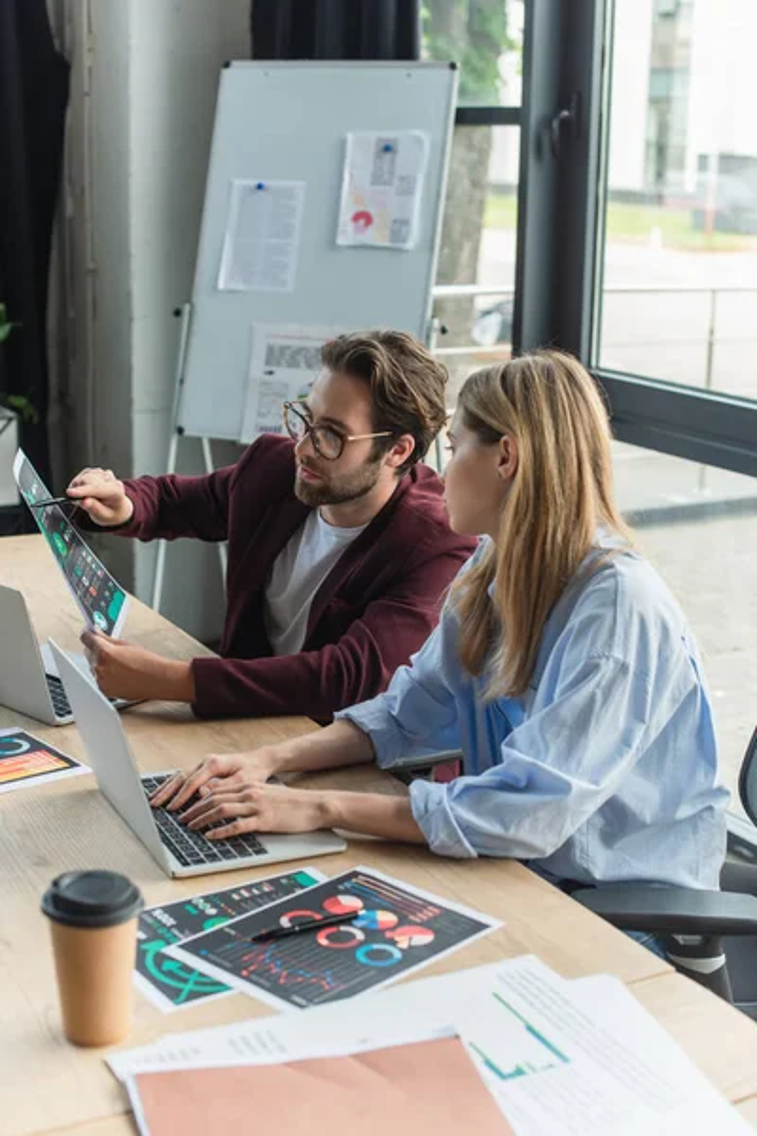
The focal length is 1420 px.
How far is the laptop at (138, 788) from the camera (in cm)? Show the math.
Edge pixels: (49, 647), (345, 849)
Actual size ≈ 38.7 cm
Size in pixels = √((345 − 49)² + (849 − 647)²) = 358 px
Depth = focal length × actual size / size in pixels = 1420 × 38.7 / 358 = 153.5 cm
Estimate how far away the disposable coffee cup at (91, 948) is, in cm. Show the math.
Edge pixels: (91, 869), (91, 1048)
Actual size ≈ 14.0 cm
Size in pixels = 1048 − 869 = 179 px
Depth = focal length × actual size / size in pixels = 1420 × 14.0 / 179 = 111.1 cm
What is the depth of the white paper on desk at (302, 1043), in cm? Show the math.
Edge pixels: (112, 1073), (423, 1014)
Actual size ≈ 26.2 cm
Size in pixels = √((423 − 112)² + (1073 − 1014)²) = 317 px
Depth = focal length × actual size / size in pixels = 1420 × 26.2 / 317 = 117.4 cm
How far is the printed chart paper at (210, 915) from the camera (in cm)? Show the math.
Edge pixels: (138, 927), (321, 880)
Actual size ≈ 18.1 cm
Size in pixels = √((321 − 138)² + (927 − 880)²) = 189 px
Depth = focal length × actual size / size in pixels = 1420 × 18.1 / 189 = 136.0 cm
